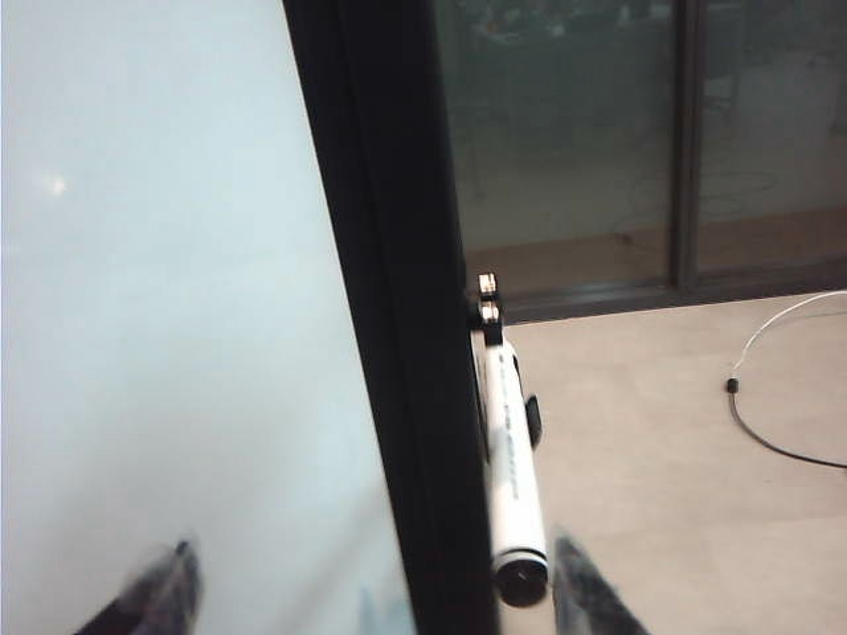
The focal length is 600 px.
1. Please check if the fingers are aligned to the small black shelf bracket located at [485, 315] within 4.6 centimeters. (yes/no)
yes
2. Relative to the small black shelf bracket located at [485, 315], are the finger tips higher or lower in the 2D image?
lower
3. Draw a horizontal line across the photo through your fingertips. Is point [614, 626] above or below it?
below
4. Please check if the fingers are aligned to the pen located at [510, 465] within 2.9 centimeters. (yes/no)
no
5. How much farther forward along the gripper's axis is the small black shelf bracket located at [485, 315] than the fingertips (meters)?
~0.096 meters
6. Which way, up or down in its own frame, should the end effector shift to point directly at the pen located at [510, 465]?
down
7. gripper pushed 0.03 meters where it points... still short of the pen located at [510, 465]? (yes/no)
yes
